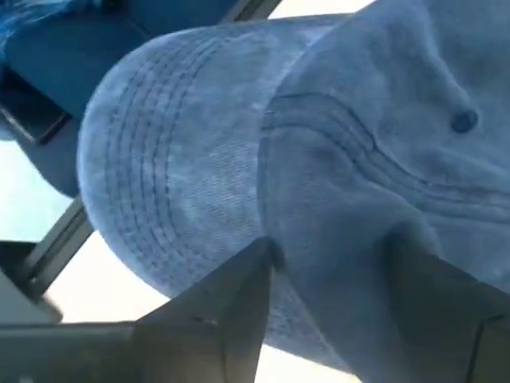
If the robot turns its camera a little to the left, does the dark blue denim hat seen at 389,127 move toward the middle of the view?
Answer:
no
Suppose the brim seen at 202,160 is centered in the frame; which way should the camera turn to center the dark blue denim hat seen at 389,127 instead, left or right?
Answer:
right
